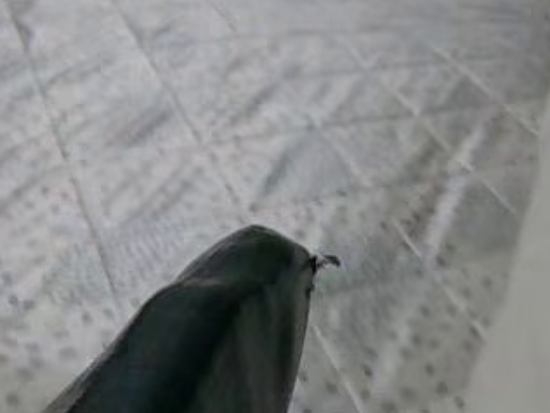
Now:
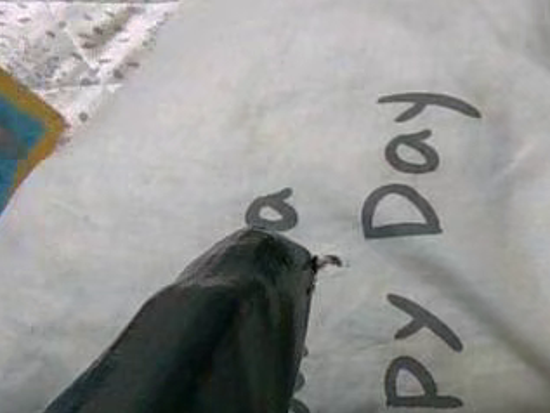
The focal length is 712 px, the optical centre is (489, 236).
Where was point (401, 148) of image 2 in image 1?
out of view
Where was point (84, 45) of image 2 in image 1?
[411, 233]
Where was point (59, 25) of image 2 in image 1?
[389, 214]
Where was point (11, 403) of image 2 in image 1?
out of view
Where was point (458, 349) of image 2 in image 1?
out of view
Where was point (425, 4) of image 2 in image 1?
out of view
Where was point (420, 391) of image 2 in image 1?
out of view
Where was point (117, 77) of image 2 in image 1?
[443, 263]
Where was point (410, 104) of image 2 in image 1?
out of view
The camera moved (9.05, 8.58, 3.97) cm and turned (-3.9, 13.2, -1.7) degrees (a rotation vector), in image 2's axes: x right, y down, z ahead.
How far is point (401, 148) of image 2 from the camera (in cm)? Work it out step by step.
Same point in image 1: out of view, so can't triangulate
Estimated depth ~ 21.7 cm
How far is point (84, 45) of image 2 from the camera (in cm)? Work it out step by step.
Same point in image 1: (411, 233)
Lens distortion: small
Without the rotation = (411, 233) rotated by (3.9, -13.2, 1.7) degrees = (238, 178)
Parallax in x = 238 - 84 = 154 px
Pixels from centre = 238 - 489 = -251 px
Depth = (focal length * move right - pixels from centre * move ahead) / parallax = (712 * 9.05 - (-251) * 3.97) / 154 = (6443.6 - (-996.47)) / 154 = 7440.07 / 154 = 48.3 cm
